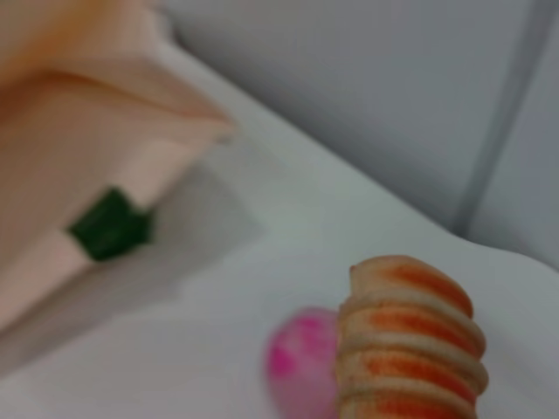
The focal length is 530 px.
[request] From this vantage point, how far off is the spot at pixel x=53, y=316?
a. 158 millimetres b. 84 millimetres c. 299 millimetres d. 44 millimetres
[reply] c. 299 millimetres
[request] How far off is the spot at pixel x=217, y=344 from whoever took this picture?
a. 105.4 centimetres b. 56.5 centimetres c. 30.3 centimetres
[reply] c. 30.3 centimetres
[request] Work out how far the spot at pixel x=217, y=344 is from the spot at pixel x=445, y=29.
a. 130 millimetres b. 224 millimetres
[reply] b. 224 millimetres
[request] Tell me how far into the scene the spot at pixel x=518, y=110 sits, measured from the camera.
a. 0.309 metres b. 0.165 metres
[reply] a. 0.309 metres
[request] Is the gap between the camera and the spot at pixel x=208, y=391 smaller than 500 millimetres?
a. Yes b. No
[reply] a. Yes
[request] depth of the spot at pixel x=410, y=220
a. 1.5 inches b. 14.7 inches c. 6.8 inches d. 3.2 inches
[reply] b. 14.7 inches
